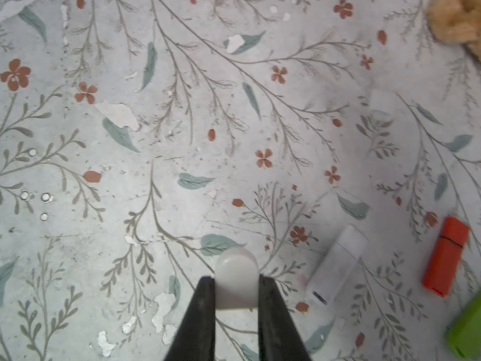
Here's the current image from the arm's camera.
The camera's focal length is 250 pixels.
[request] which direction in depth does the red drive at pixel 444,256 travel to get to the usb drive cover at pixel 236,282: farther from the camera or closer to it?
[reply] closer
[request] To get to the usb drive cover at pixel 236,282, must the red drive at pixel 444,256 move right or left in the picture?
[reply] left
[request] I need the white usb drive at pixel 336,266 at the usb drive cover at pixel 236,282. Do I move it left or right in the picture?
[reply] left
